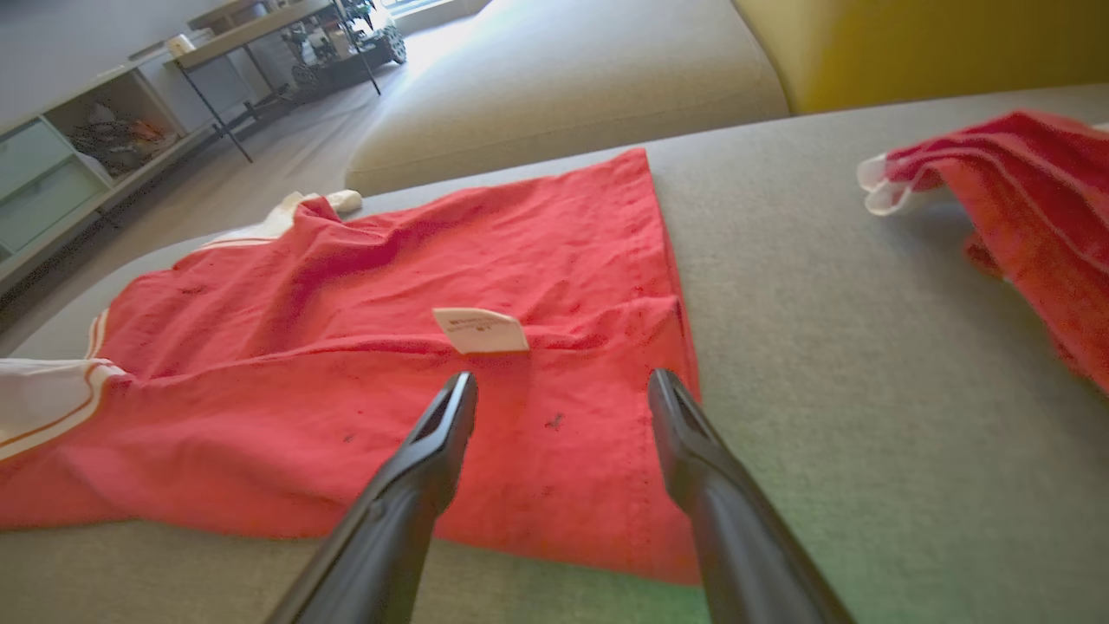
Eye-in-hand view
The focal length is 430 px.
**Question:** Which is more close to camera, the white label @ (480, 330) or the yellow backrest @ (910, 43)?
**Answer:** the white label

